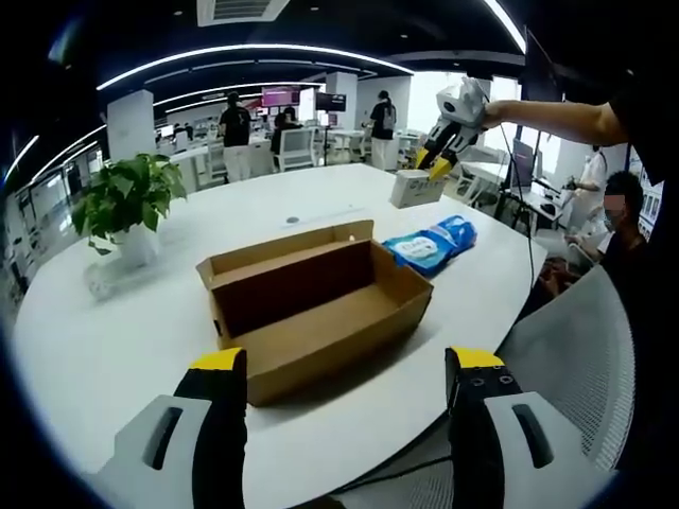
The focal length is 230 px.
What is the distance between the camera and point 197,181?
257.2 cm

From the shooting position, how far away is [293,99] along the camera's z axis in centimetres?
278.0

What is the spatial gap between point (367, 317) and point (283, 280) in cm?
15.1

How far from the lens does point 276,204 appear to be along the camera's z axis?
0.750 m

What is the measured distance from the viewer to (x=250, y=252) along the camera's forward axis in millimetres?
441

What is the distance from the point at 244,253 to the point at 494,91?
5.573 m

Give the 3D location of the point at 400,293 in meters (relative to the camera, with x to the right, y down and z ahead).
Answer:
(0.089, 0.070, 0.372)

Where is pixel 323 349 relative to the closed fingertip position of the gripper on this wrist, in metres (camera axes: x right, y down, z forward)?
(-0.024, 0.052, 0.096)

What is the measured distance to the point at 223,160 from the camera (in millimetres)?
2462

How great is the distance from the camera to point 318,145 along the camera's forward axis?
163.27 inches

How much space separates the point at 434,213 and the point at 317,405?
0.700 m

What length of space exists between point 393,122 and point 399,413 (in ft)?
13.174

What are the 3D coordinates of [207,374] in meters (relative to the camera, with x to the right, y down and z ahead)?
(-0.062, 0.054, 0.074)

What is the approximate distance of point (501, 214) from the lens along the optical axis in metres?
0.962

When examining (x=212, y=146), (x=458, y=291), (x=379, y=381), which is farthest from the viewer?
(x=212, y=146)

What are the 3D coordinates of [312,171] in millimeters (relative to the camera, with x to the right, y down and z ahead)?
(-192, -436, 1146)

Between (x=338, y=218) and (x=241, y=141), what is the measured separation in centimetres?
248.1

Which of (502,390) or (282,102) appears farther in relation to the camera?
(282,102)

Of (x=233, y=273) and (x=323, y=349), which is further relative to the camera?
(x=233, y=273)

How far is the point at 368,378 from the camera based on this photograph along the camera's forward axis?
27.6 centimetres

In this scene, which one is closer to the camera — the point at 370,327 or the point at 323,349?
the point at 323,349

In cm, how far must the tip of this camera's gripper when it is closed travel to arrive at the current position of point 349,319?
24.4

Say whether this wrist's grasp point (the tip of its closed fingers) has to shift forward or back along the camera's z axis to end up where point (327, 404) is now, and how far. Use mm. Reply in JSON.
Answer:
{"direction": "forward", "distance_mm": 115}

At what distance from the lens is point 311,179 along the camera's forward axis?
1.010m

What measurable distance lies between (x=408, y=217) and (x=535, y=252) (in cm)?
47.5

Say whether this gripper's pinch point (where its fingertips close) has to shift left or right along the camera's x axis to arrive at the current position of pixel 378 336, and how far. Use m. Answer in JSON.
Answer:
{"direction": "right", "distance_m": 0.042}

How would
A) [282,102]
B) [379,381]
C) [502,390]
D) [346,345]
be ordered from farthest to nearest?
1. [282,102]
2. [379,381]
3. [346,345]
4. [502,390]
